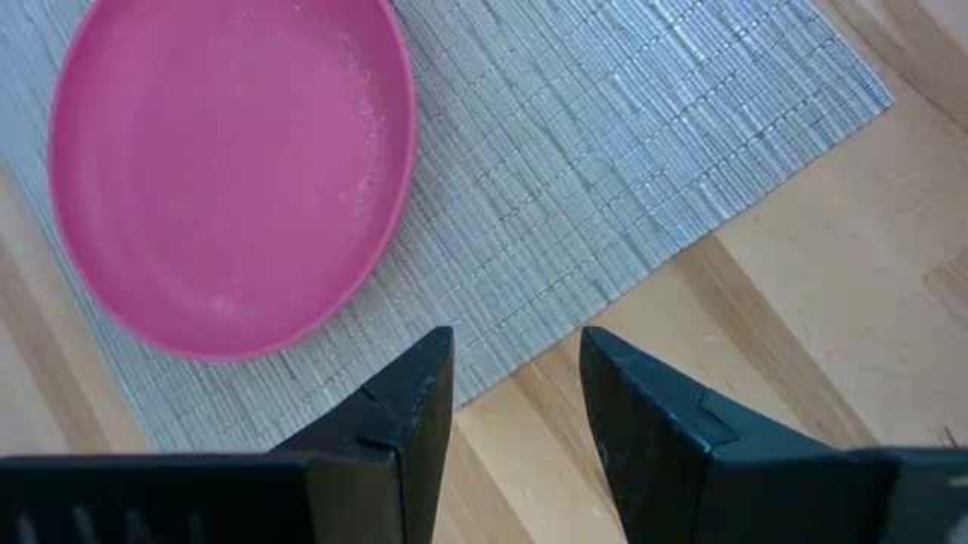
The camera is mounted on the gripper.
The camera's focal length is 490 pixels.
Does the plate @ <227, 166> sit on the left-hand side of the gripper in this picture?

yes

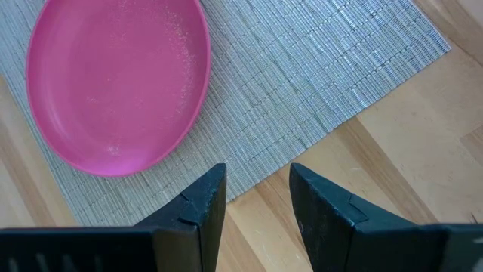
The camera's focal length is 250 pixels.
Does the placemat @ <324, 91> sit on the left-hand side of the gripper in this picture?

no

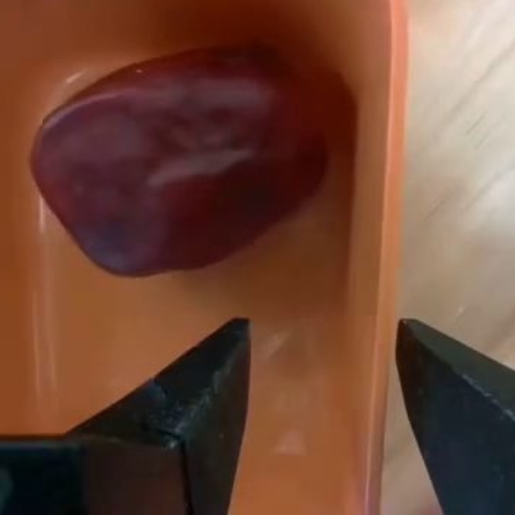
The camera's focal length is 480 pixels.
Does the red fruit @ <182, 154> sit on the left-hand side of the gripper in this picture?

yes

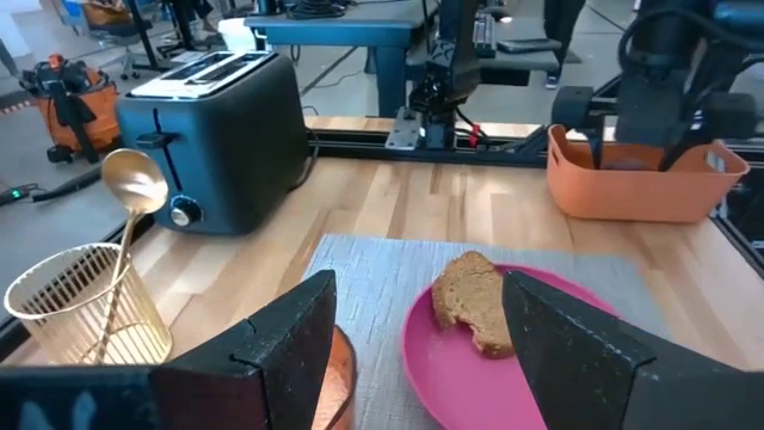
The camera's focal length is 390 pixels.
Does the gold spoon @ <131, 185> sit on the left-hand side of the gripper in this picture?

yes

